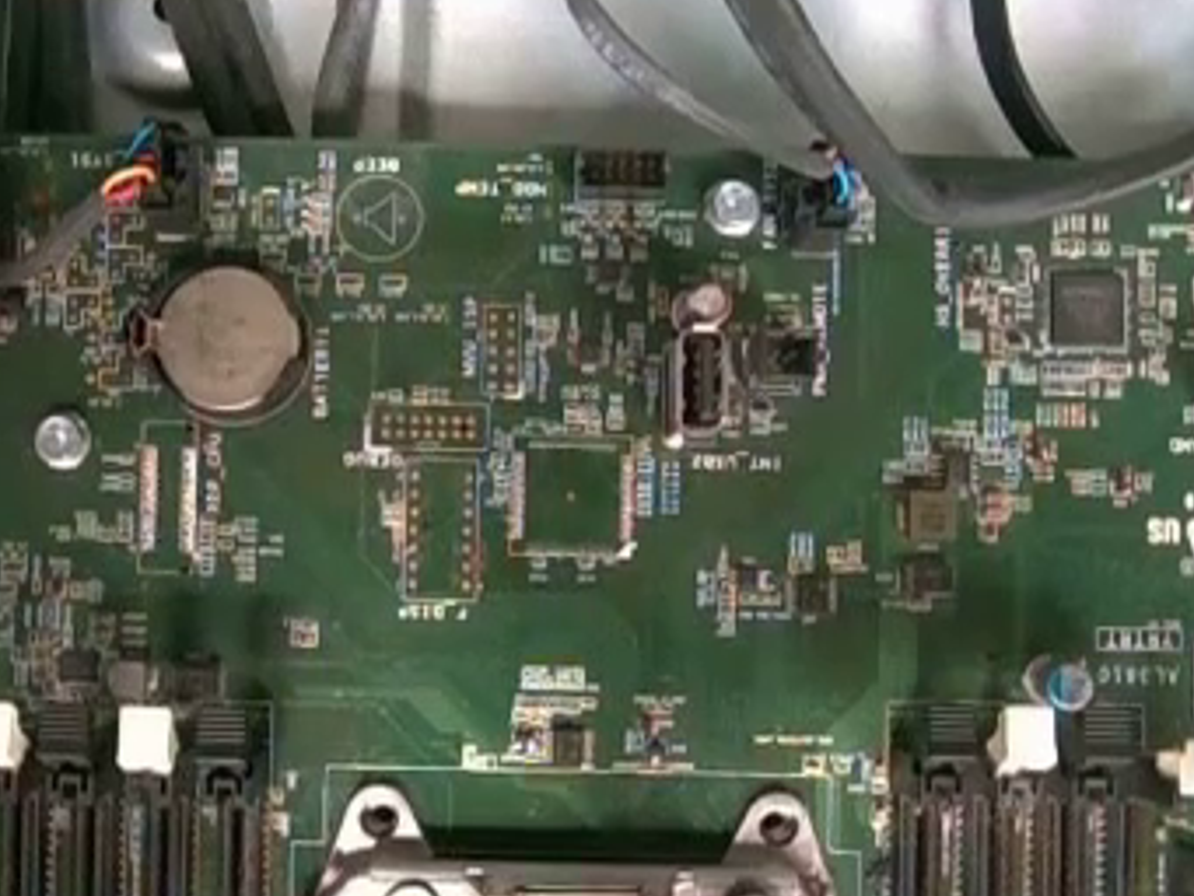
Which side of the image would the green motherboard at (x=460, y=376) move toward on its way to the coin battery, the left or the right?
left

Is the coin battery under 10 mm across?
no

